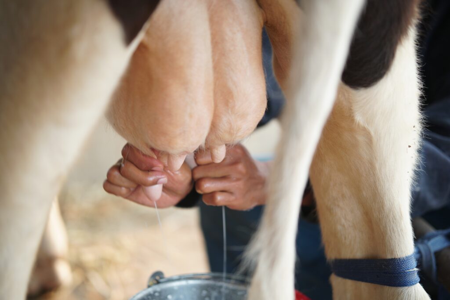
For a two-finger grasp, how wide is the blue rope at 378,270 (centimeters)? Tell me briefly.
=> Probably around 3.8 centimetres.
